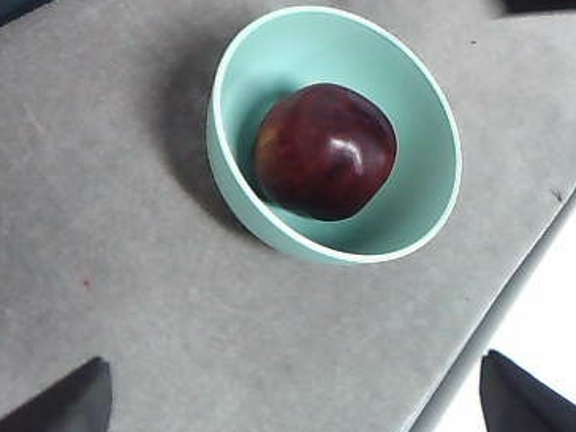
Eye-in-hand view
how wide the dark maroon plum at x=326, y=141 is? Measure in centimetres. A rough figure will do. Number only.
6
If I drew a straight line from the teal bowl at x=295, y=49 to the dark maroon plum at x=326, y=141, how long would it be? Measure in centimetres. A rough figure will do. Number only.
7
